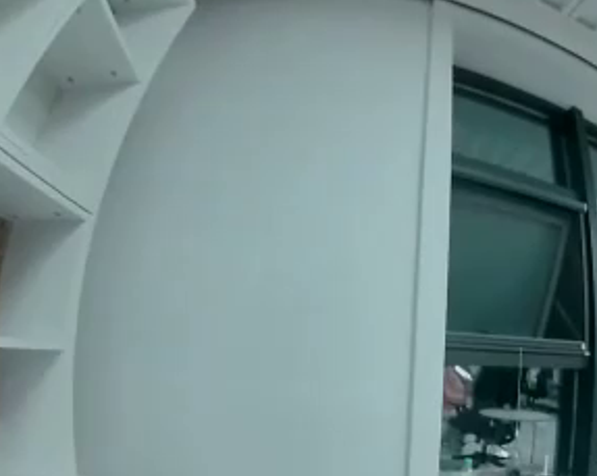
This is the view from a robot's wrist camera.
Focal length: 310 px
In camera coordinates, point (308, 416) has a depth of 74.0 centimetres.
The distance from the camera to point (489, 375) is 103.5 centimetres.
A string stretched from point (169, 470) to point (225, 302) would measure 47.4 centimetres.
Taking depth into account, point (510, 410) and point (385, 96) are 136.4 centimetres apart.
The camera depth at point (169, 470) is 71.5 centimetres.
Of the two, point (225, 302) and point (385, 96), the one nearest the camera is point (225, 302).
Straight-line distance, point (489, 375) to point (593, 368): 52.0 centimetres.
